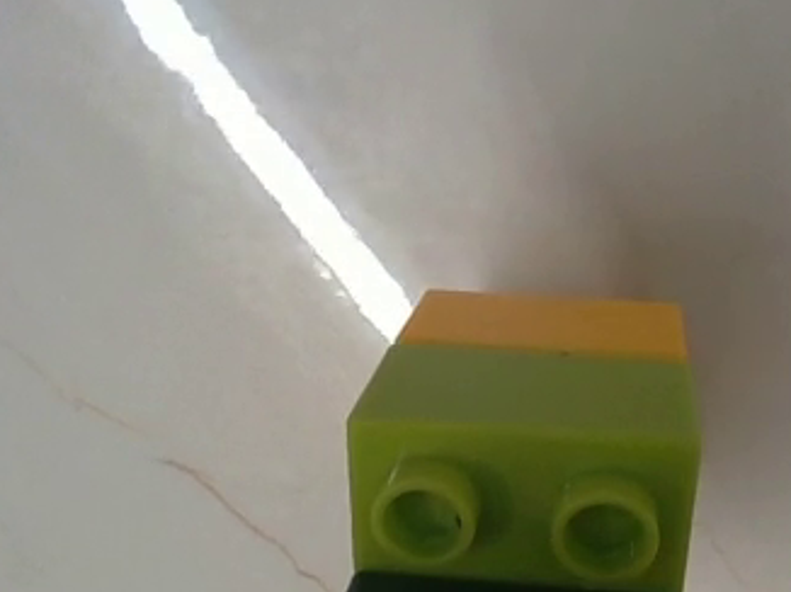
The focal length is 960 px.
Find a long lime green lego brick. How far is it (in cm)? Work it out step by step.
Location: (503, 464)
Edge pixels: (350, 451), (694, 481)
Apparent size = sqrt((694 - 350)^2 + (481 - 451)^2) = 345 px
Physical size: about 3.3 cm
Distance = focal length * physical size / apparent size = 960 * 3.3 / 345 = 9.2 cm
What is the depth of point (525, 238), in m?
0.15
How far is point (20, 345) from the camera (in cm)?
18.0
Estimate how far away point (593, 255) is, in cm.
15.4
